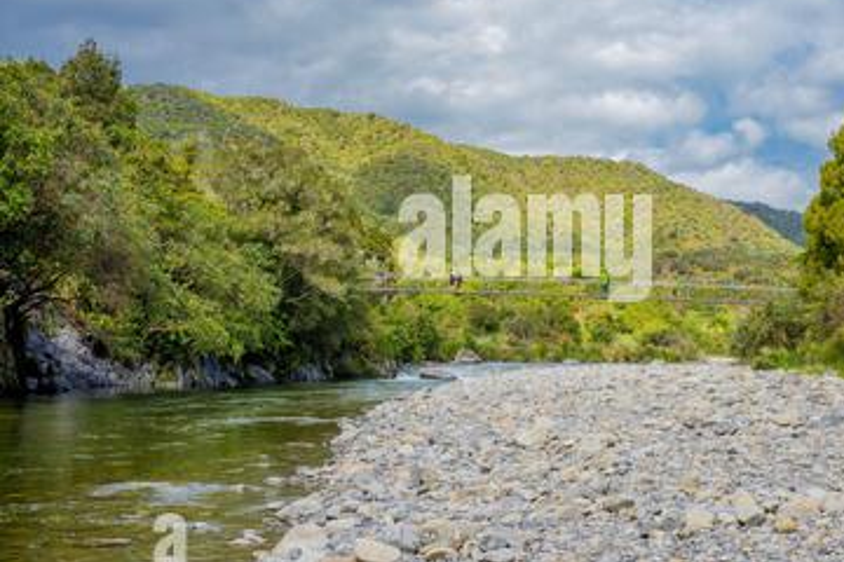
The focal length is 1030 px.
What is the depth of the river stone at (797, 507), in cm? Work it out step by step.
Edge pixels: (778, 508), (821, 508)
True size: about 31.5 cm
Size in the image = 821 - 778 = 43 px
Distance from the camera = focal length * true size / size in the image = 1030 * 31.5 / 43 = 754.5 cm
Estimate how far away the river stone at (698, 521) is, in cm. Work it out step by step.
Edge pixels: (683, 519), (714, 519)
True size: about 22.3 cm
Size in the image = 714 - 683 = 31 px
Distance from the camera = focal length * true size / size in the image = 1030 * 22.3 / 31 = 740.9 cm
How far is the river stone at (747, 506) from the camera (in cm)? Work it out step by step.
Edge pixels: (746, 491), (746, 526)
True size: about 25.1 cm
Size in the image = 526 - 491 = 35 px
Distance from the camera = focal length * true size / size in the image = 1030 * 25.1 / 35 = 738.7 cm
